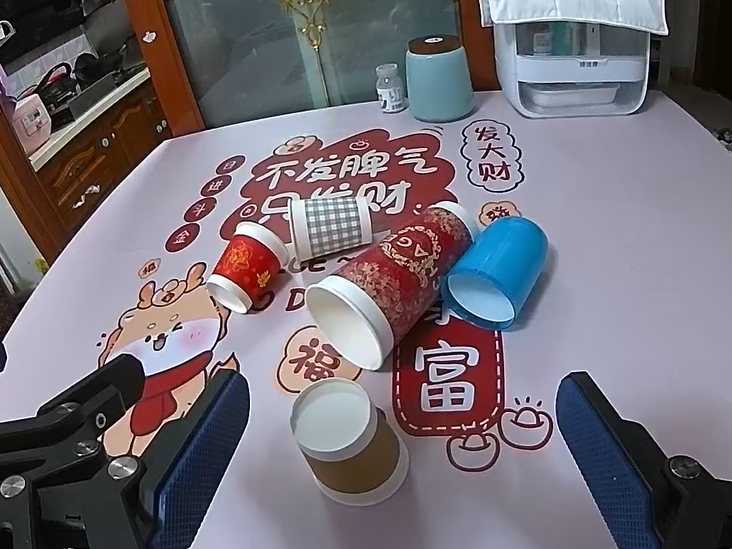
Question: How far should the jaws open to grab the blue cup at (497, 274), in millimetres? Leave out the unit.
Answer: 69

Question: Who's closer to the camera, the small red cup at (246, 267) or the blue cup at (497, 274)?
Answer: blue cup

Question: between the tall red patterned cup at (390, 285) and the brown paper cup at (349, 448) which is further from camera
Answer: tall red patterned cup

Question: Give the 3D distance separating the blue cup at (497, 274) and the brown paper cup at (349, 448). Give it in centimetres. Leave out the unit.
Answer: 18.8

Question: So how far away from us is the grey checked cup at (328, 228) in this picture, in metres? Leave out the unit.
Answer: 0.457

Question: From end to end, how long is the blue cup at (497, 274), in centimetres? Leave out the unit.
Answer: 11.1

